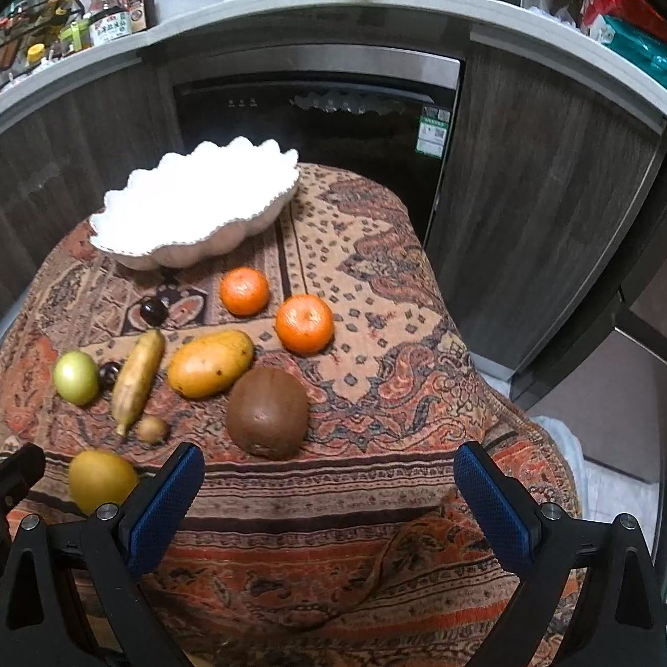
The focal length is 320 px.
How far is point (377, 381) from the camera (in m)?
0.252
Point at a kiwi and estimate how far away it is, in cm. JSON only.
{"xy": [268, 408], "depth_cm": 19.3}
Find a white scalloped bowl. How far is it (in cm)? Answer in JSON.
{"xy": [182, 212], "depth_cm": 39.1}
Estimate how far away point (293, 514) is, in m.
0.195
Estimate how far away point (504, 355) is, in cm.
69.6
